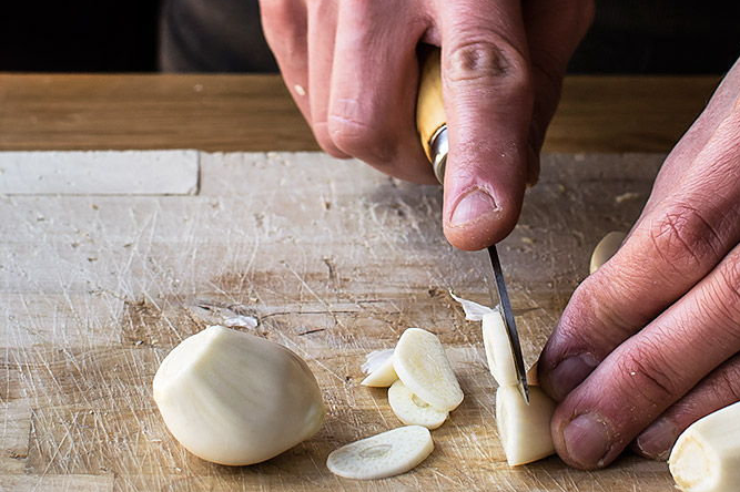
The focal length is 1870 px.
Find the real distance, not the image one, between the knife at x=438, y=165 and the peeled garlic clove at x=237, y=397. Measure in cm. The distance of the knife at x=438, y=165 from the peeled garlic clove at x=237, y=397 is about 7 centimeters.
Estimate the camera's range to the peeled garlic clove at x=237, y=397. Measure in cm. The peeled garlic clove at x=237, y=397 lies at roughly 40 centimeters from the camera.
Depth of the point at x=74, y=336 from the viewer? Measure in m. The estimated depth of the point at x=74, y=336 from the camera is 0.44 meters.
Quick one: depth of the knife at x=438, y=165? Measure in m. The knife at x=438, y=165 sits 0.43 meters from the camera.
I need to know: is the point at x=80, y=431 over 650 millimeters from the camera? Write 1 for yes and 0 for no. 0
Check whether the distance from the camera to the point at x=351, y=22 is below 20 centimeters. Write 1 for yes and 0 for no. 0
